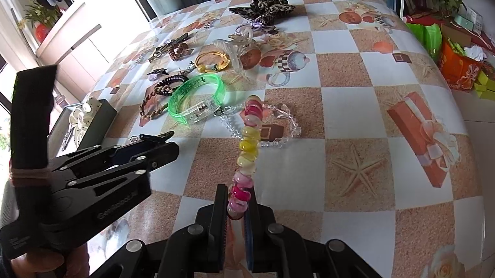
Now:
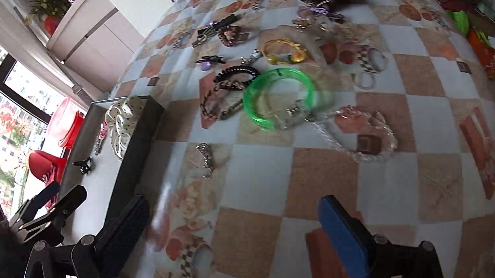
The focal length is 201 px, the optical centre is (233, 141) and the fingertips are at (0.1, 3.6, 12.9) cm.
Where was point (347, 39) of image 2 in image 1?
[274, 47]
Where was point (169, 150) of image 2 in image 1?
[114, 144]
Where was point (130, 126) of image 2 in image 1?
[88, 121]
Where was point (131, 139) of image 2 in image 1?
[86, 132]
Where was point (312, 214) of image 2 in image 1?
[207, 194]
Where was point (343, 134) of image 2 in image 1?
[245, 125]
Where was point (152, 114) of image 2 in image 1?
[107, 116]
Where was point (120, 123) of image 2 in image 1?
[80, 119]
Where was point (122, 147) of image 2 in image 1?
[79, 140]
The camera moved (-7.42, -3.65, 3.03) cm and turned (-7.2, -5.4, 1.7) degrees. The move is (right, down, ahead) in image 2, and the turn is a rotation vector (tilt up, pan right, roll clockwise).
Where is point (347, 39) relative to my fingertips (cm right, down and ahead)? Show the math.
Same point in image 1: (274, 47)
Lens distortion: too large to triangulate
Estimated depth ~ 21.1 cm
Right of the camera ~ 15.3 cm
Down from the camera ~ -13.6 cm
Offset = (right, down, depth) - fingertips = (15.3, -13.6, 21.1) - (0.1, 3.6, 12.9) = (15.2, -17.2, 8.2) cm
Between the fingers? no
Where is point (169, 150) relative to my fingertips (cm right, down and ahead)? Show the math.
Same point in image 1: (114, 144)
Lens distortion: too large to triangulate
Estimated depth ~ 25.4 cm
Right of the camera ~ -8.4 cm
Down from the camera ~ 1.2 cm
Offset = (right, down, depth) - fingertips = (-8.4, 1.2, 25.4) - (0.1, 3.6, 12.9) = (-8.5, -2.4, 12.5) cm
Between the fingers? no
